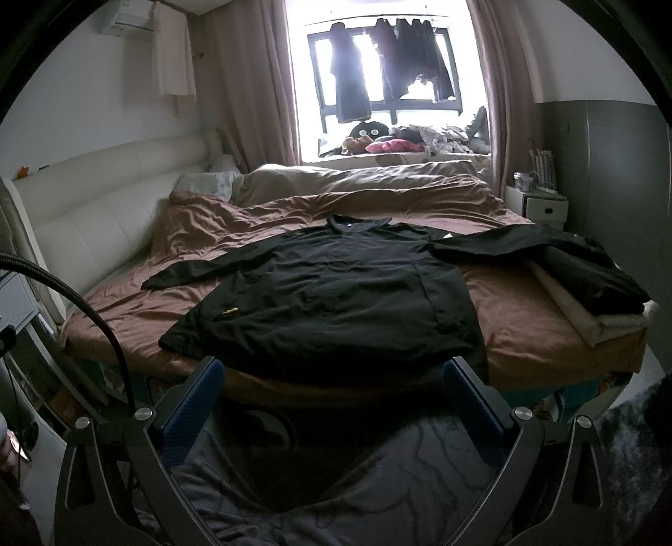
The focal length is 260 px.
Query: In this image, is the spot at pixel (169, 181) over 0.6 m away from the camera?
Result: yes
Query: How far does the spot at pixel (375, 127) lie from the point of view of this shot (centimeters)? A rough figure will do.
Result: Relative to the camera, the spot at pixel (375, 127) sits at a depth of 216 cm.
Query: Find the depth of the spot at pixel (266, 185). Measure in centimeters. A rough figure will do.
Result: The spot at pixel (266, 185) has a depth from the camera of 142 cm.
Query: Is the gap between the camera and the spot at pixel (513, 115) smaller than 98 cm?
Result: no
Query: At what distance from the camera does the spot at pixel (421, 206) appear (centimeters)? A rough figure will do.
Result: The spot at pixel (421, 206) sits 110 cm from the camera.
